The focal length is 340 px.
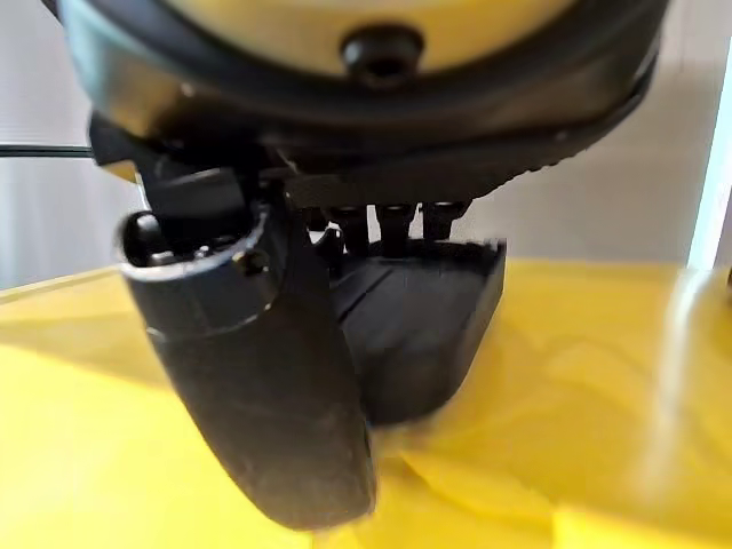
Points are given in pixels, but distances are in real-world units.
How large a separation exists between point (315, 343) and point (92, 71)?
0.051 meters

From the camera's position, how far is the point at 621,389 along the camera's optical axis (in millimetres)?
152

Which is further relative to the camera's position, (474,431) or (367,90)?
(474,431)

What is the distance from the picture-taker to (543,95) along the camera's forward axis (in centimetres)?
4.7

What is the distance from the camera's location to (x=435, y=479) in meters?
0.107

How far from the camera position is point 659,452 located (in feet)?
0.385

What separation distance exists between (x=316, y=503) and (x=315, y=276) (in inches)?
1.98

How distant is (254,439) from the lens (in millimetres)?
65

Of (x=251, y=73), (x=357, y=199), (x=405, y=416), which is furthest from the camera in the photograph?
(x=405, y=416)

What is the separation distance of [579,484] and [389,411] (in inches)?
2.45

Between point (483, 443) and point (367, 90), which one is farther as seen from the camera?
point (483, 443)

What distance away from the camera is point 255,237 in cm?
5.3

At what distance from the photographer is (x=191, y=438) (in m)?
0.130

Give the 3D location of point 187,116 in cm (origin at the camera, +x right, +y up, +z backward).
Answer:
(-2.6, 2.4, -5.0)

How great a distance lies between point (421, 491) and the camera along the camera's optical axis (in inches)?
4.31

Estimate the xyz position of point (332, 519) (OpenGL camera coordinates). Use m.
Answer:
(-0.007, -0.053, -0.078)

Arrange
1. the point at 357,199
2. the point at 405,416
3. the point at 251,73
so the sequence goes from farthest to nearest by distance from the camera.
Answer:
the point at 405,416
the point at 357,199
the point at 251,73

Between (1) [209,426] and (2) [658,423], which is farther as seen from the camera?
(2) [658,423]

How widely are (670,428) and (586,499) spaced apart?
0.056 metres

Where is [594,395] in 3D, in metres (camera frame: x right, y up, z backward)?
(0.098, -0.047, -0.148)

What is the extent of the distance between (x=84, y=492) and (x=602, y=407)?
0.627ft

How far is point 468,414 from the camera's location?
137 mm
